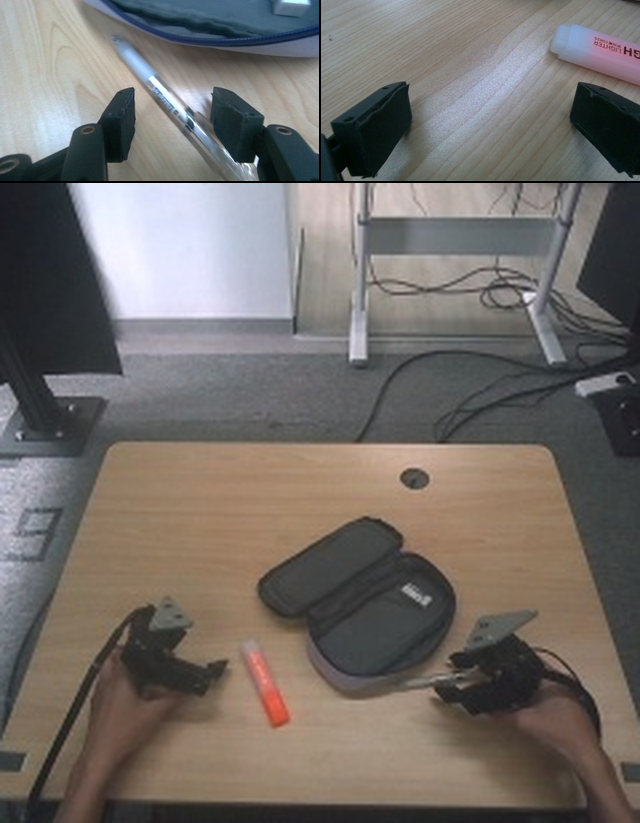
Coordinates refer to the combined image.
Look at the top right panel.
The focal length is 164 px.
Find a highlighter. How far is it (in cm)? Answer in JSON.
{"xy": [599, 51], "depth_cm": 9.9}
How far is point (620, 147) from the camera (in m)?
0.061
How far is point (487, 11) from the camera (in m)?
0.129
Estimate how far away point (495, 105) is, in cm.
9.9
